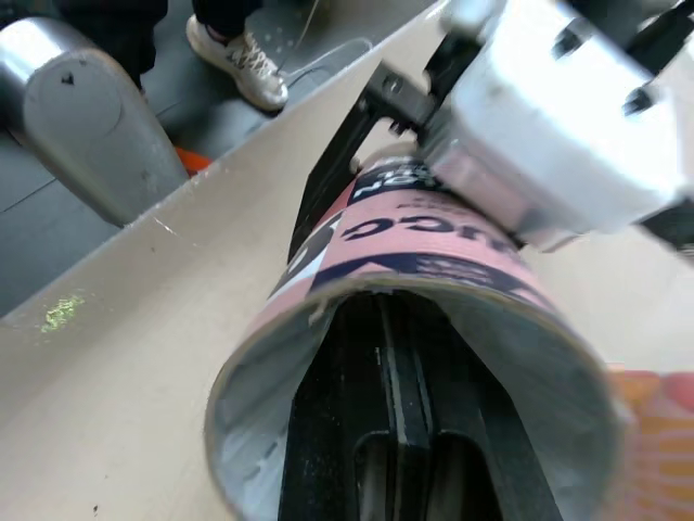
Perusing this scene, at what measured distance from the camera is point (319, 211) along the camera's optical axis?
0.139m

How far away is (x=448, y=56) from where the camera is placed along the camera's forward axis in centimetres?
12.4

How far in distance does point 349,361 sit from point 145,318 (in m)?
0.131

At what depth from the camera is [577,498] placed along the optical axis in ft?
0.233

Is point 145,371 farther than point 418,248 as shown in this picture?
Yes

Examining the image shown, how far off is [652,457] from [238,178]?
193mm

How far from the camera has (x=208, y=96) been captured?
995 mm

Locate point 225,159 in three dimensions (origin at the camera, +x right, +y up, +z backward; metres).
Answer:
(-0.056, 0.047, -0.193)

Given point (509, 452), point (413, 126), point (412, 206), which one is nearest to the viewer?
point (509, 452)

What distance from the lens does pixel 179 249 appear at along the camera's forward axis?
17.8 cm

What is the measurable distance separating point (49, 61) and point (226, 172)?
0.178 meters

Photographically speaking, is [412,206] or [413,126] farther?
[413,126]

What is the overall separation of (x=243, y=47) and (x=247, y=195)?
0.895 meters

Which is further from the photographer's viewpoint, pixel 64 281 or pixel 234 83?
pixel 234 83

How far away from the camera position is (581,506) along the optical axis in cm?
7.0

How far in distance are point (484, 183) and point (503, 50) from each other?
2.6cm

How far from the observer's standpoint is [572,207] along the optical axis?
3.21 inches

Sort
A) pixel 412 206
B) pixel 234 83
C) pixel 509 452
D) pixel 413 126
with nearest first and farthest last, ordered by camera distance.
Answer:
pixel 509 452 < pixel 412 206 < pixel 413 126 < pixel 234 83

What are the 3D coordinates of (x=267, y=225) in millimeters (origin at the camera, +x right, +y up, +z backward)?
(-37, 17, -195)

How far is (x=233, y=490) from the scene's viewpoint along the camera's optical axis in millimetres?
69

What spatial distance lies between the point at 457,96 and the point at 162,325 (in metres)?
0.142

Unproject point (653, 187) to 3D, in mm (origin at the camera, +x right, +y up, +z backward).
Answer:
(54, 13, -74)

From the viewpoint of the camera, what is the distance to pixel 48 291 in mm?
157
